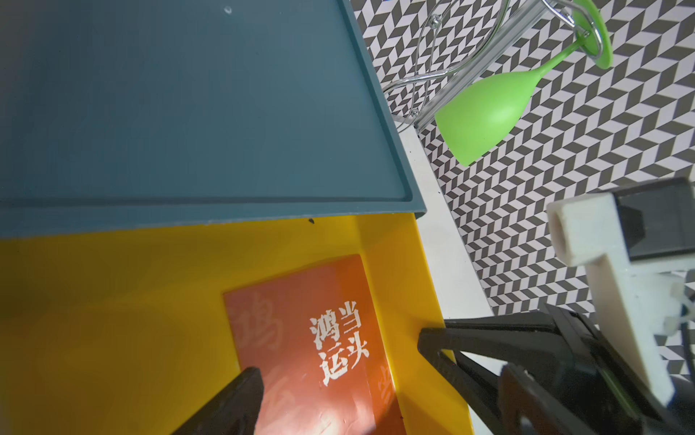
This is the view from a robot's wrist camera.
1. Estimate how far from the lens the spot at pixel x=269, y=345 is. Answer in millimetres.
147
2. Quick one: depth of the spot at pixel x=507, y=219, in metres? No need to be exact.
0.61
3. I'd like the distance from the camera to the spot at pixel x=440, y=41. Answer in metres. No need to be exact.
0.51
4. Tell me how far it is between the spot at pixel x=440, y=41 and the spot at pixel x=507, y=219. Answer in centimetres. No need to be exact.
41
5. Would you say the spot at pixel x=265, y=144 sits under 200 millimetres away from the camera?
Yes
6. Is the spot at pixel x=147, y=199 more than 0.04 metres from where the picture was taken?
Yes
